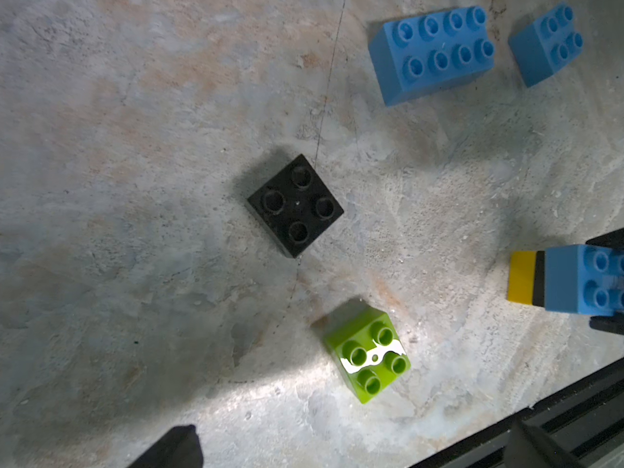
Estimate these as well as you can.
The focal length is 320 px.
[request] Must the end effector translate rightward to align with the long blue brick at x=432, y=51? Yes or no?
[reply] Yes.
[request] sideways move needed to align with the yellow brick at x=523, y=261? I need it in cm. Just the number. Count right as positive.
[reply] 11
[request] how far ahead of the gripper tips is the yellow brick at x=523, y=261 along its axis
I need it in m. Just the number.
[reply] 0.12
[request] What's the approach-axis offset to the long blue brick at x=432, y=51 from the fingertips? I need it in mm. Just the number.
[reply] 132
